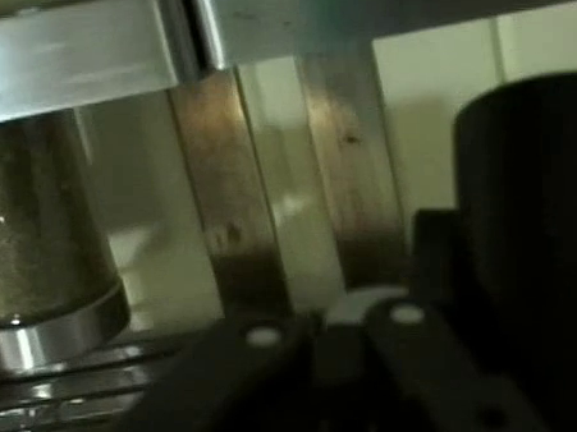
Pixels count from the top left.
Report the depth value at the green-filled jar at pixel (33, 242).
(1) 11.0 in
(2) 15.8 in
1
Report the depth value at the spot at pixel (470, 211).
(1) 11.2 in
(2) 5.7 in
2
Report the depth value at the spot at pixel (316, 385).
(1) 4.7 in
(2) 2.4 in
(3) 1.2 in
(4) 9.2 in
1
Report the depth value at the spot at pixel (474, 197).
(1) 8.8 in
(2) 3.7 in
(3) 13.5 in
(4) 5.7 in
4
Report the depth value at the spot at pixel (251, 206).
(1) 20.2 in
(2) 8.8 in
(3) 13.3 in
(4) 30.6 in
3
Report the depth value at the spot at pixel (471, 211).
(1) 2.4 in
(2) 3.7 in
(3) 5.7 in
3
